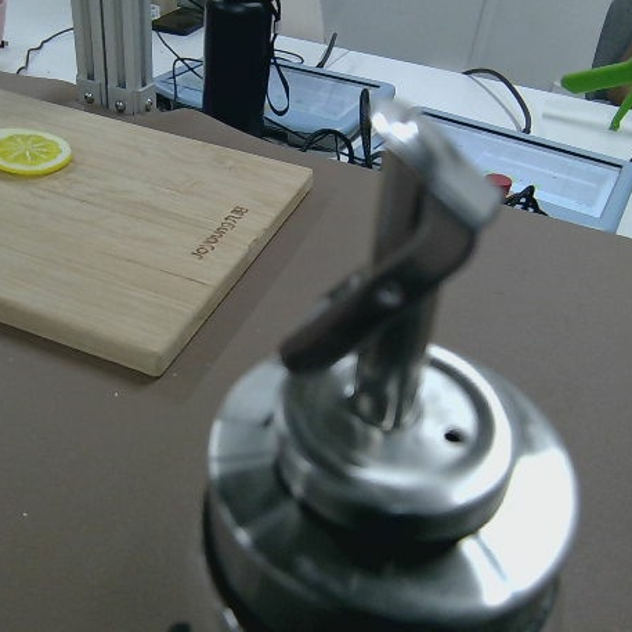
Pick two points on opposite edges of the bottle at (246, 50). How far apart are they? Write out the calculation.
Real size ≈ 6.9 cm
Edges: (205, 45), (271, 53)
Size in pixels = √((271 - 205)² + (53 - 45)²) = 66 px
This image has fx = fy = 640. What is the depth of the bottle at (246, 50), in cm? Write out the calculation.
Depth = focal length · real size / size in pixels = 640 · 6.9 / 66 = 66.9 cm
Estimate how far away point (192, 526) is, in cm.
26.1
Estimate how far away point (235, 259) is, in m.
0.39
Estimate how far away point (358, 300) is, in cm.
14.7
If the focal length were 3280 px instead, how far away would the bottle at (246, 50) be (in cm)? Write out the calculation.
Depth = focal length · real size / size in pixels = 3280 · 6.9 / 66 = 342.9 cm
